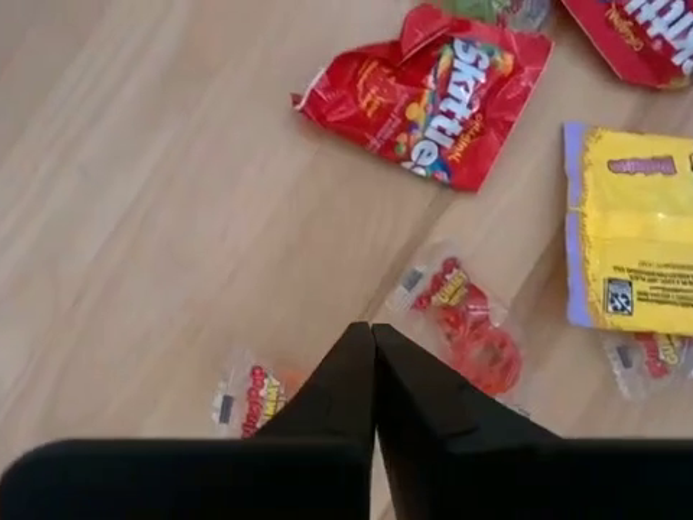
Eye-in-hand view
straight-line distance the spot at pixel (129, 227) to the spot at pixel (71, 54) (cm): 6.8
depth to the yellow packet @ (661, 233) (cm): 18.0
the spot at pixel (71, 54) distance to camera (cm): 17.0
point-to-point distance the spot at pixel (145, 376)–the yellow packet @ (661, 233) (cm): 20.1
